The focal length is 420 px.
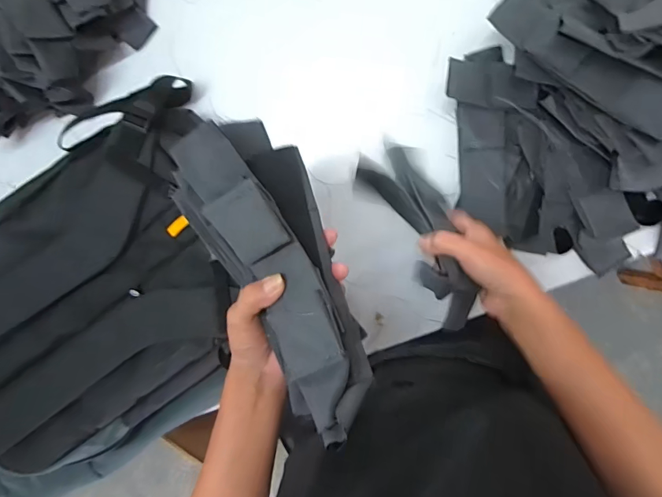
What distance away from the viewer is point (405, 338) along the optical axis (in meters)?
0.528

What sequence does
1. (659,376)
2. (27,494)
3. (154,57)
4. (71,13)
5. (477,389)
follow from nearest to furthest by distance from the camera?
(477,389) < (71,13) < (154,57) < (27,494) < (659,376)

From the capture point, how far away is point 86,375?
539 mm

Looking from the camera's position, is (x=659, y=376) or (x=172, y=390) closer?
(x=172, y=390)

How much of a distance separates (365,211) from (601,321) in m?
1.186

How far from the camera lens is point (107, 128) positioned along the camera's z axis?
18.04 inches

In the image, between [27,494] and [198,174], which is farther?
[27,494]

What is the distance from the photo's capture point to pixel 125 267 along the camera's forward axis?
51.3 centimetres

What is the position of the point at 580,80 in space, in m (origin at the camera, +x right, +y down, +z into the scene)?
(0.232, -0.156, 0.377)

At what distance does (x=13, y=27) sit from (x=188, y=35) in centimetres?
17.7

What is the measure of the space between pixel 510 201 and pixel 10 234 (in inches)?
23.85

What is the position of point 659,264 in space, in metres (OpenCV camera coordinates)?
(0.826, 0.039, 1.028)

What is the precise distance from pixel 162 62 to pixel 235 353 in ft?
1.276

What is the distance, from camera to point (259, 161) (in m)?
0.312

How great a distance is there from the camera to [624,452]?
30.4cm

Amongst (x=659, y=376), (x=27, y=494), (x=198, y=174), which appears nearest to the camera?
(x=198, y=174)

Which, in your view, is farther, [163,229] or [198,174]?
[163,229]

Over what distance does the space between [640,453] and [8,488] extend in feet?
2.650

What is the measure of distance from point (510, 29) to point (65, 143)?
0.479m

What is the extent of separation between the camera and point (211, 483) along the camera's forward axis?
13.57 inches

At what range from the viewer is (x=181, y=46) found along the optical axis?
0.515 meters

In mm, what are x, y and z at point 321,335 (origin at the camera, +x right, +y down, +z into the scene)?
(-6, 60, 292)

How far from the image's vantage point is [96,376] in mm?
532
